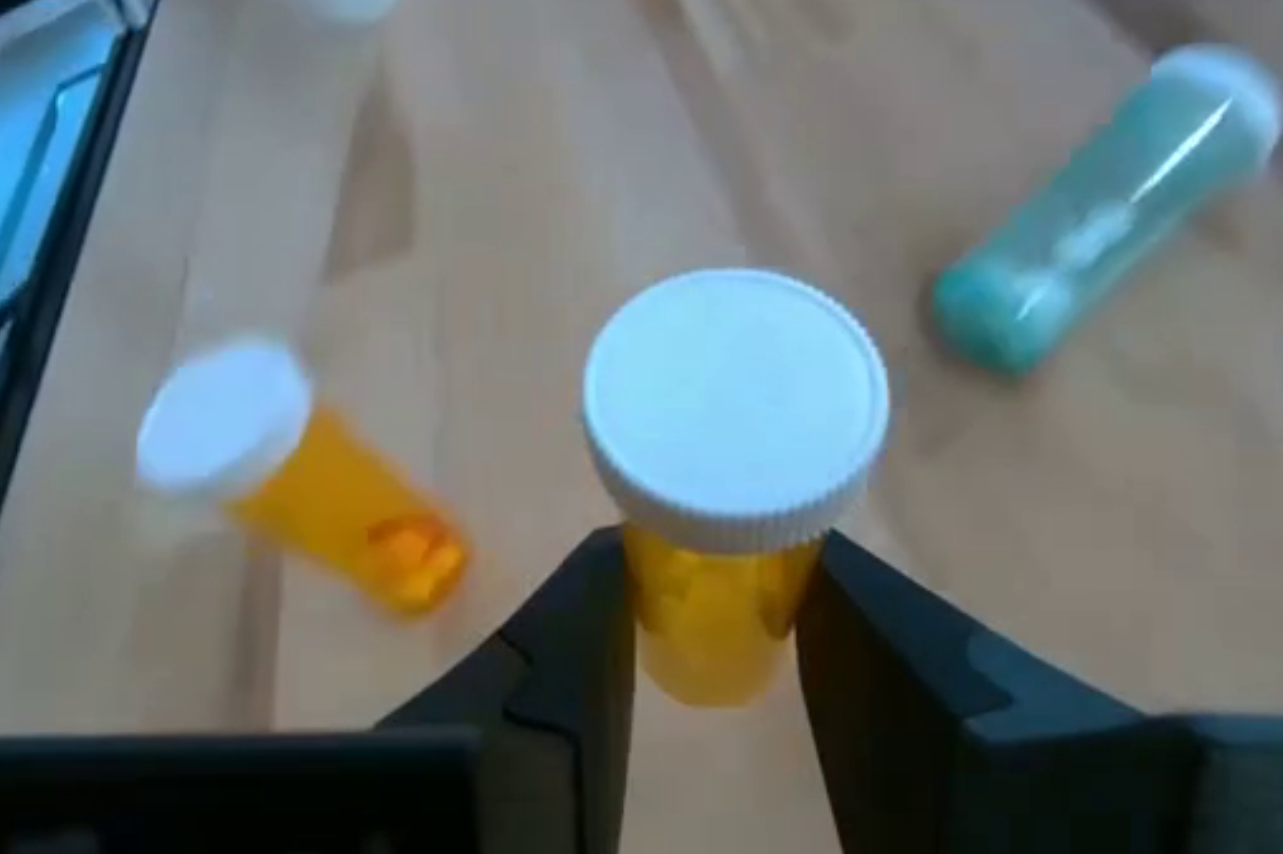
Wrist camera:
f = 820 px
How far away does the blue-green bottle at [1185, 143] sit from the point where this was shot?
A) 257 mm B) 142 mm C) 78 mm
B) 142 mm

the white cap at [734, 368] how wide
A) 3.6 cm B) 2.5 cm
B) 2.5 cm

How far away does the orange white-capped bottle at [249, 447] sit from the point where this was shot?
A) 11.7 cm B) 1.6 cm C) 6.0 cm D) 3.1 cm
A) 11.7 cm

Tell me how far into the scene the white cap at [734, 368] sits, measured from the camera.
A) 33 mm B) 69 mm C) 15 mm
B) 69 mm

